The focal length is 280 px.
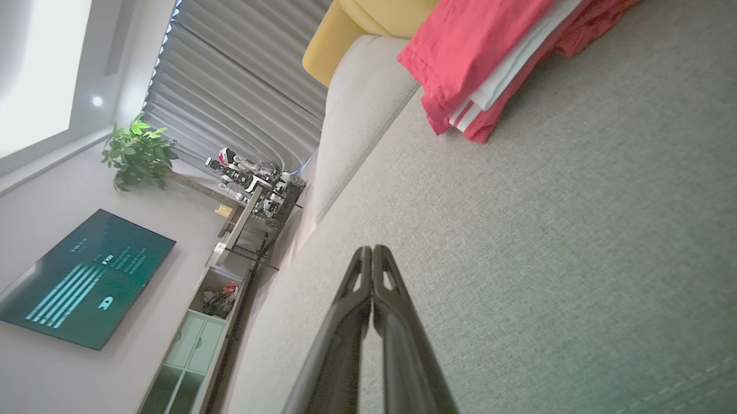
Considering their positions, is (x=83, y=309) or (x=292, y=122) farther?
(x=292, y=122)

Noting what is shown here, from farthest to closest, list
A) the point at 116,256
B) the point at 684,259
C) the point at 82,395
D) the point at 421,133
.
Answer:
the point at 116,256, the point at 82,395, the point at 421,133, the point at 684,259

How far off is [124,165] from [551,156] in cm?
388.3

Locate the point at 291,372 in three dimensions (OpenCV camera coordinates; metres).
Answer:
(-0.095, 0.175, 0.347)

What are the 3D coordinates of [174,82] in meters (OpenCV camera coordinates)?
(-2.362, -1.808, 3.385)

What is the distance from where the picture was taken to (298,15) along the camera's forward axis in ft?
10.144

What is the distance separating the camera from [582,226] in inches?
5.92

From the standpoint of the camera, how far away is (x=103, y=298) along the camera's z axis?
2.160m

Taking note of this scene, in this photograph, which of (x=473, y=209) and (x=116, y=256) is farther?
(x=116, y=256)

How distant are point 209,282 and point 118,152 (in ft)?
5.789

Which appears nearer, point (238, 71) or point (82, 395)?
point (82, 395)

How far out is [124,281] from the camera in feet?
7.657

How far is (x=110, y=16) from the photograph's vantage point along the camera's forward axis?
102.02 inches

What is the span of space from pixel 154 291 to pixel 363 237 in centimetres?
290.9

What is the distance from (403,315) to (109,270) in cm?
314.6

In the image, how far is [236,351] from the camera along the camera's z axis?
7.686 ft

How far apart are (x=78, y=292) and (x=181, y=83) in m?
2.622

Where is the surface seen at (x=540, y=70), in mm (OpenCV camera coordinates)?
(130, -121, 210)

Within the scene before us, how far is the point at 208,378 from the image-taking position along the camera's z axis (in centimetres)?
202.6

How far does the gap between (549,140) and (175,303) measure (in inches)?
120.61

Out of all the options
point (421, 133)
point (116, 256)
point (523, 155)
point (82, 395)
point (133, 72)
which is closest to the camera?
point (523, 155)

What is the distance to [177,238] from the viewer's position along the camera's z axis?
116.85 inches

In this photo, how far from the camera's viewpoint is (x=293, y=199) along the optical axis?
3152 millimetres
